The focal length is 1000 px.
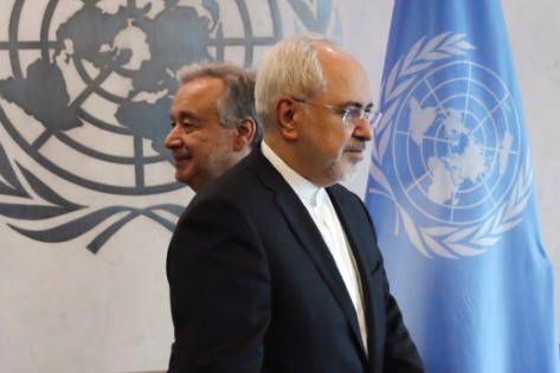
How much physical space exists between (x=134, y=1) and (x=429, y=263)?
1.15 metres

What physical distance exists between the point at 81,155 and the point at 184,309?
4.67 ft

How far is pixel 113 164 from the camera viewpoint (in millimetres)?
2991

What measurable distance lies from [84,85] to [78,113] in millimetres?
82

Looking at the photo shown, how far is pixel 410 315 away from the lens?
275 centimetres

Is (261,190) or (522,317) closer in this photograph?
(261,190)

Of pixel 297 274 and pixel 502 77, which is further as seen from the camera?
pixel 502 77

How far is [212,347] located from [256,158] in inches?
14.7

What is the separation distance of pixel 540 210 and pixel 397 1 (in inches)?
36.2

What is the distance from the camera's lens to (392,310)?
2.04 meters

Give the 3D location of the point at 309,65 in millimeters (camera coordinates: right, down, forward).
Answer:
(52, -213, 1782)

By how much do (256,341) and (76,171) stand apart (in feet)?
4.93

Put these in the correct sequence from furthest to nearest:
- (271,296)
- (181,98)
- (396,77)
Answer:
(396,77), (181,98), (271,296)

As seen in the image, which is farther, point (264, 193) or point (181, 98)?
point (181, 98)

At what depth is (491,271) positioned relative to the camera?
9.04 ft

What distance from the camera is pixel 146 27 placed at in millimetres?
2986

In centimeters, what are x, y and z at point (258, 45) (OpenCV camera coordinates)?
(-6, -43, 306)

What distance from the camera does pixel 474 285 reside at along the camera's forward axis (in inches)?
108

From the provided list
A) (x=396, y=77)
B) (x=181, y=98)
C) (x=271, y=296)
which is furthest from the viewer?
(x=396, y=77)

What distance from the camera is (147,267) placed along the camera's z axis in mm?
3031

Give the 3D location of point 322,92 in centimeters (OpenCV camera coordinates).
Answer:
(7, -16, 177)

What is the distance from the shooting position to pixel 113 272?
300cm

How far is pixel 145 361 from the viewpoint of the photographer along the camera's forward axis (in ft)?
9.98
